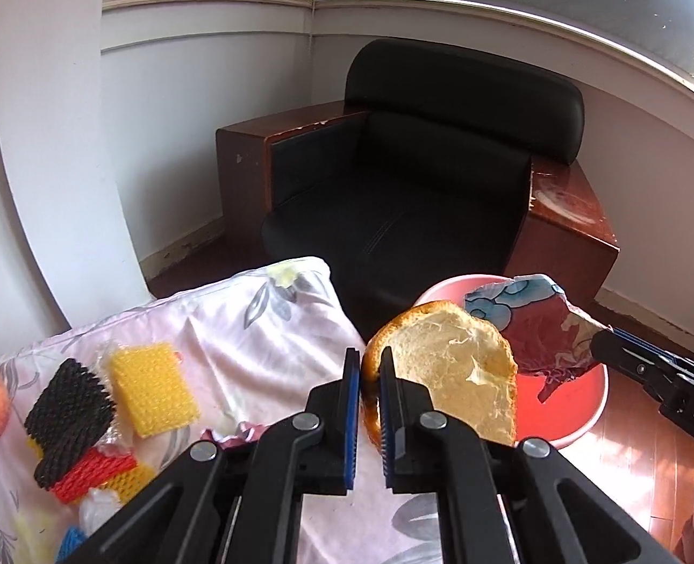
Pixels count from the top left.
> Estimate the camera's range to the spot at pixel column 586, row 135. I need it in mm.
838 millimetres from the camera.
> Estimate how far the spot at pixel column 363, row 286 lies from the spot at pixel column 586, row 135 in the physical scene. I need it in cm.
Roughly 95.8 centimetres in a straight line.
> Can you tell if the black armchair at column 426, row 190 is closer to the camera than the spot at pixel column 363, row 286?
No
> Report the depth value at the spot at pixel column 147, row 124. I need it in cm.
83.5 centimetres or so.
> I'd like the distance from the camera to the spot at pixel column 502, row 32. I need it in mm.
It's roughly 787 millimetres from the lens.
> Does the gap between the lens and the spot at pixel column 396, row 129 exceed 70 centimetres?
Yes
